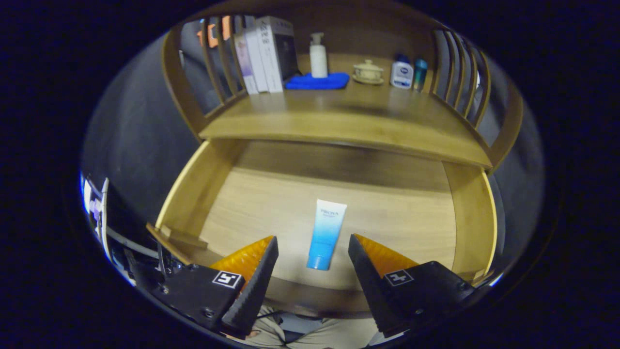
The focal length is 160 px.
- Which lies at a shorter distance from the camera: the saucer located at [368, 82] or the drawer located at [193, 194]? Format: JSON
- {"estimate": "drawer"}
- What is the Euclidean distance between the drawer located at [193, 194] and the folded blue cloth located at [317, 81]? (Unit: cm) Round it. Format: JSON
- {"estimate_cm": 38}
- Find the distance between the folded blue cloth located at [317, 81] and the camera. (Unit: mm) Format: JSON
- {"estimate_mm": 298}
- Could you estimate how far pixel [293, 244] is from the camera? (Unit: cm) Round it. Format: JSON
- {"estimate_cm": 22}
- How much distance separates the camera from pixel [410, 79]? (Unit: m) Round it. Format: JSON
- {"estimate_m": 0.29}
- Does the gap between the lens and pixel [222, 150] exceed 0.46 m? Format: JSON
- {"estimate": false}
